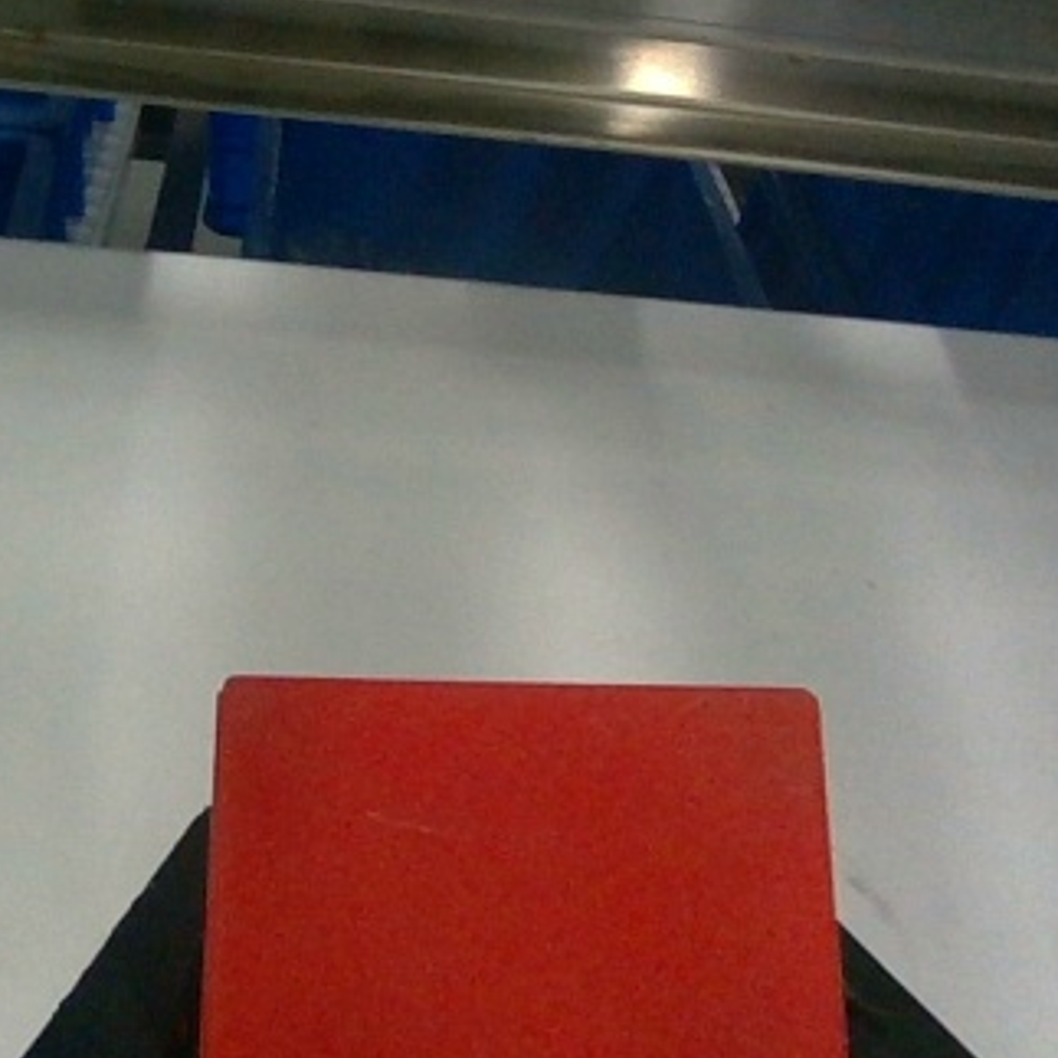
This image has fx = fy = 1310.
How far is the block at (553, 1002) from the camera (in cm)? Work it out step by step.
Real size ≈ 3.6 cm
Edges: (201, 1002), (843, 1002)
Size in the image = 843 - 201 = 642 px
Distance from the camera = focal length × real size / size in the image = 1310 × 3.6 / 642 = 7.3 cm
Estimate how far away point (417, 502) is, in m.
0.382
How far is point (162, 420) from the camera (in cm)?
39.1
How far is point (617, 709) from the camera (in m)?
0.076
